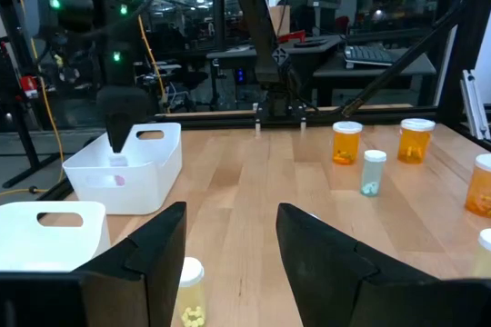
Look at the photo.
If we want the white cap located at (193, 271) and the orange bottle located at (480, 203) less likely to touch, which way should the orange bottle located at (480, 203) be nudged sideways in the picture, right or left?
Answer: right
If someone pokes the left side of the orange bottle located at (480, 203) from the camera's perspective, does it slide closer or farther with respect to the white cap located at (193, 271)?
Answer: farther
If a ripple spread out evenly in all directions from the camera, which object would it pass first, the white cap located at (193, 271) or the orange bottle located at (480, 203)?
Answer: the white cap
If you crop this photo a little at a time from the bottom edge, which of the orange bottle located at (480, 203) or the white cap located at (193, 271) gets cut off first?
Answer: the white cap
Rebuilding this photo as paper cutout layers, should the white cap located at (193, 271) be placed behind the orange bottle located at (480, 203)?
Answer: no
